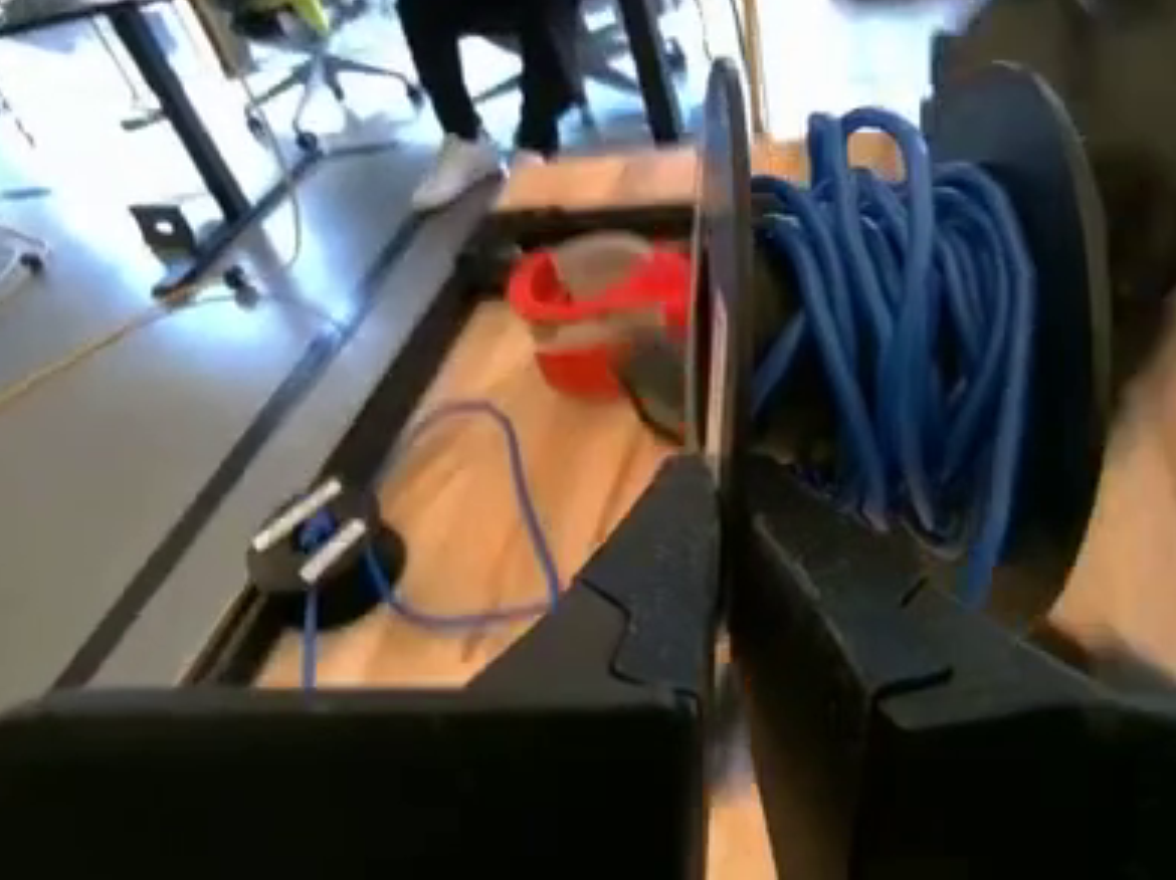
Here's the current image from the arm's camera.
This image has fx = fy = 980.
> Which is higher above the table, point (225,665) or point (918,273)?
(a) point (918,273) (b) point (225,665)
a
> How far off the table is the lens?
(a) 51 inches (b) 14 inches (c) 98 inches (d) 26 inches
b
